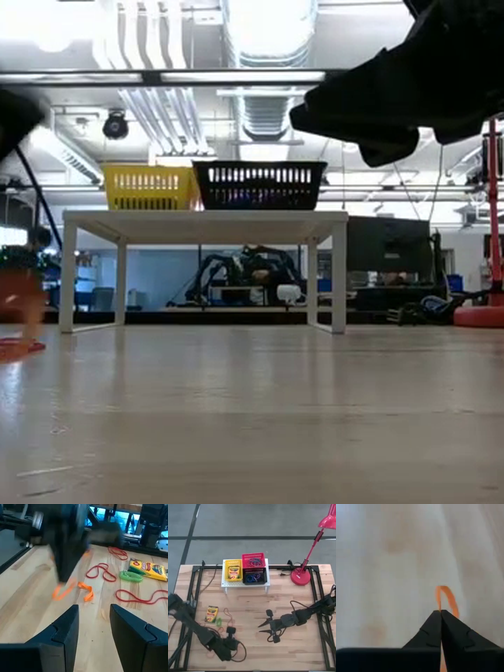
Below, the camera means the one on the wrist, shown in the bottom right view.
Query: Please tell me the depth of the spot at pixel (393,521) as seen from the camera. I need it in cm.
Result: 20.7 cm
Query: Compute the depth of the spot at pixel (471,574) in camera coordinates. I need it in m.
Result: 0.151 m
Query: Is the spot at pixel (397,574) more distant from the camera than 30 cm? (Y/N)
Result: N
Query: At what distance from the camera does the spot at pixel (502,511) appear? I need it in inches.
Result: 6.4 in
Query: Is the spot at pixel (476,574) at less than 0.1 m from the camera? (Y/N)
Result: N
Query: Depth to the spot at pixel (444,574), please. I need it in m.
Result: 0.157 m
